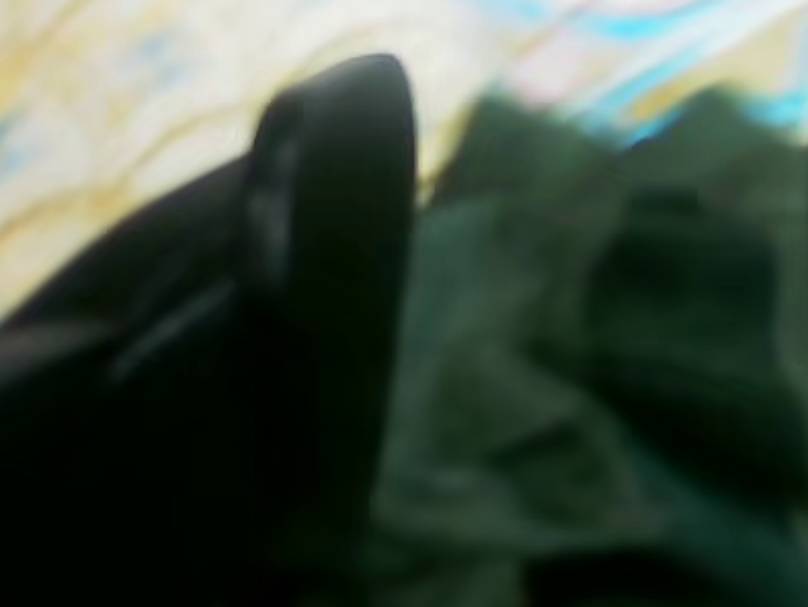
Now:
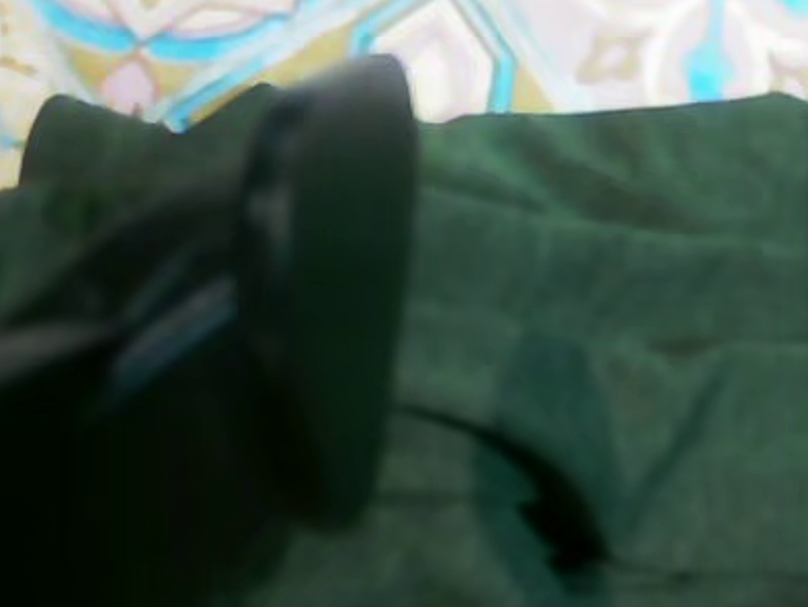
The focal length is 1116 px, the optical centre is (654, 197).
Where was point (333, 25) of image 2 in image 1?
[783, 8]
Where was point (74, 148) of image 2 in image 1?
[499, 159]
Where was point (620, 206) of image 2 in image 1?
out of view
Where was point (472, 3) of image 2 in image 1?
out of view
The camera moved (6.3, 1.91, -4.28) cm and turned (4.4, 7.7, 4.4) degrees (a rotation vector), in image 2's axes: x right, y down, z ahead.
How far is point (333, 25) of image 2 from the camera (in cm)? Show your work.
In image 1: (783, 8)
Lens distortion: small
Corrected for the turn = (783, 8) rotated by (-4.4, -7.7, -4.4) degrees = (621, 93)
Shift in x = 621 − 333 = 288 px
Pixels from centre = 621 − 654 = -33 px
Depth = (focal length × move right − pixels from centre × move ahead) / shift = (1116 × 6.3 − (-33) × (-4.28)) / 288 = (7030.8 − 141.24) / 288 = 6889.56 / 288 = 23.9 cm
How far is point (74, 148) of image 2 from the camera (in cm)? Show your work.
In image 1: (499, 159)
Lens distortion: small
Corrected for the turn = (499, 159) rotated by (-4.4, -7.7, -4.4) degrees = (343, 263)
Shift in x = 343 − 74 = 269 px
Pixels from centre = 343 − 654 = -311 px
Depth = (focal length × move right − pixels from centre × move ahead) / shift = (1116 × 6.3 − (-311) × (-4.28)) / 269 = (7030.8 − 1331.08) / 269 = 5699.72 / 269 = 21.2 cm
